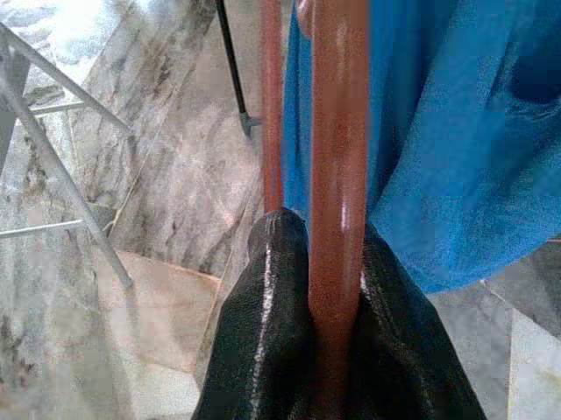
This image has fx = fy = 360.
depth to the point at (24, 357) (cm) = 77.6
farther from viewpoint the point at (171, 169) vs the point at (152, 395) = point at (171, 169)
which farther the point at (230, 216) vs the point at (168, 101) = point at (168, 101)
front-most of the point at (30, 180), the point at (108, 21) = point at (30, 180)
